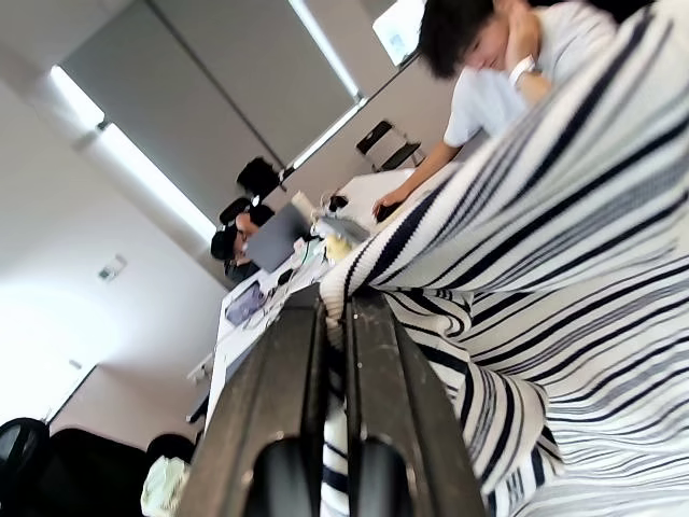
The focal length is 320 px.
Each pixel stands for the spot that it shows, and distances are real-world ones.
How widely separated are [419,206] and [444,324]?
0.045 metres

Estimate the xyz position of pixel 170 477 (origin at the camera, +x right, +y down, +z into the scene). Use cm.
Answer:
(-31.8, 36.3, 58.7)

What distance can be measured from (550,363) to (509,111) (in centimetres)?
101.1

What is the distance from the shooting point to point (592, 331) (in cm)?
13.2

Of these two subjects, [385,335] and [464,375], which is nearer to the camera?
[385,335]

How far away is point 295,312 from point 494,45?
94.1 cm

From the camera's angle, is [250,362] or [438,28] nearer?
[250,362]

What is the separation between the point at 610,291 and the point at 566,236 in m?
0.053

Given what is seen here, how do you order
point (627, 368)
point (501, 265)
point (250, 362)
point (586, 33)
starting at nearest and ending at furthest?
point (250, 362) → point (501, 265) → point (627, 368) → point (586, 33)

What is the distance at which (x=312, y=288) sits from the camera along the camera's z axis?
3.38 inches

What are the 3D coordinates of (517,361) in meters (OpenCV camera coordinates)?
(0.072, 0.036, 0.138)

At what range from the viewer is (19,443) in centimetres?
91.5

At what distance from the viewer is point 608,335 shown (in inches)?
5.21

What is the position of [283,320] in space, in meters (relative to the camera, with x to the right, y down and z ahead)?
(-0.015, 0.010, 0.075)

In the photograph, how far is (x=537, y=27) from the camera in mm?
761

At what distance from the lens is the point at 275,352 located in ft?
0.217

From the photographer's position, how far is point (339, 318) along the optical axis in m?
0.082

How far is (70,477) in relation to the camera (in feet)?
3.130

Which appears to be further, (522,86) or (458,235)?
(522,86)

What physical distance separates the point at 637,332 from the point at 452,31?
0.851 metres

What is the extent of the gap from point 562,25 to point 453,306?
38.94 inches

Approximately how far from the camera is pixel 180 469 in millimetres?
593

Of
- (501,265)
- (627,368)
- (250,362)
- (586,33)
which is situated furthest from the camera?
(586,33)
